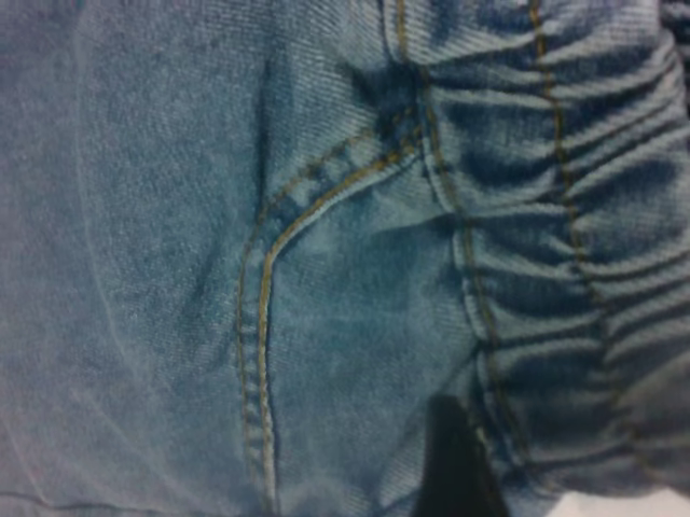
Prompt: Please compute the straight-line distance between the waistband near (571, 270) and point (548, 402). I need it in inches.
Response: 1.0 inches

Prompt: depth of the waistband near (571, 270)
I need it in inches.
Response: 4.2 inches

Prompt: What's the distance from my viewpoint to point (270, 478)? I need it in inches.
Response: 6.5 inches

Prompt: In this picture, how far from the camera is point (156, 330)? I need it in inches.
Response: 6.4 inches

Prompt: If I'm looking through this camera, how far away is point (217, 125)? I need it in inches.
Response: 5.5 inches

Prompt: Depth estimate for point (370, 96), please. I need it in inches.
Response: 4.7 inches

